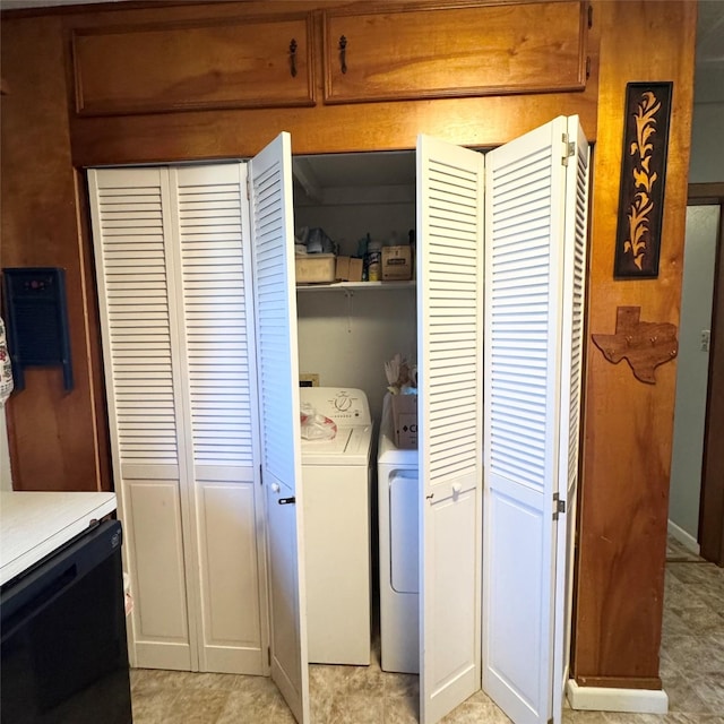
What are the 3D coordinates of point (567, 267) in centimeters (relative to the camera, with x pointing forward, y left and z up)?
(137, -61, 28)

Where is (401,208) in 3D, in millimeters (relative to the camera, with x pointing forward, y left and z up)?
(2348, -198, 777)

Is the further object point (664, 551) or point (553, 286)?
point (664, 551)

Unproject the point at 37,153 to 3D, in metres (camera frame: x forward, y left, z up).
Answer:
(1.65, 1.16, 0.74)

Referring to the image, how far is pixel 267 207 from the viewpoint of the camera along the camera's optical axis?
150cm

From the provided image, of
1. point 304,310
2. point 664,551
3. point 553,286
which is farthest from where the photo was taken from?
point 304,310

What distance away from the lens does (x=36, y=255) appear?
168 cm

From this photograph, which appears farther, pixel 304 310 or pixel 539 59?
pixel 304 310

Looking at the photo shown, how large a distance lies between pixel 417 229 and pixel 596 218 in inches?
24.7

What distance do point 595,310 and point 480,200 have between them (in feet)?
1.78

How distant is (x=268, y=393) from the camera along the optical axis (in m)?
1.63

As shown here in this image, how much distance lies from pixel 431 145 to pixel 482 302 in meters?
0.53

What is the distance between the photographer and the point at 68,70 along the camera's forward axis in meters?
1.61

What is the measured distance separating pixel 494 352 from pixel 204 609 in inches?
59.3

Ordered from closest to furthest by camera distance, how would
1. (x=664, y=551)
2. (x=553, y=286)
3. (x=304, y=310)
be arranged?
(x=553, y=286), (x=664, y=551), (x=304, y=310)

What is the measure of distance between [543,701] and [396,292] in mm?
1745

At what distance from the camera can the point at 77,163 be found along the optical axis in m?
1.66

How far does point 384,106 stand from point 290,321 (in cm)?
80

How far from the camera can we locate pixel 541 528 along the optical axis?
58.2 inches

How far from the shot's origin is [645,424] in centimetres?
161

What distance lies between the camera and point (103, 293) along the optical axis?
1.73 metres

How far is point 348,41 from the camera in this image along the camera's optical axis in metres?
1.53

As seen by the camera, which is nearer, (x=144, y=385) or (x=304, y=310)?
(x=144, y=385)
